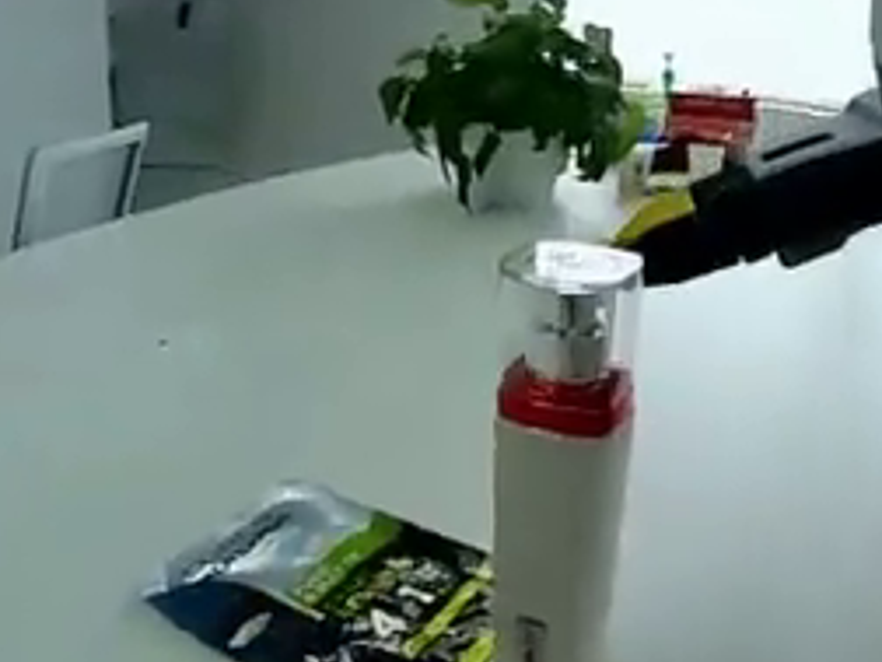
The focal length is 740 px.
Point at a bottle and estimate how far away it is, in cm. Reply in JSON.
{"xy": [565, 292], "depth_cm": 20.4}
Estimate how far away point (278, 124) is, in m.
2.967
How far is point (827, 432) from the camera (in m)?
0.460
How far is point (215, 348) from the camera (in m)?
0.580
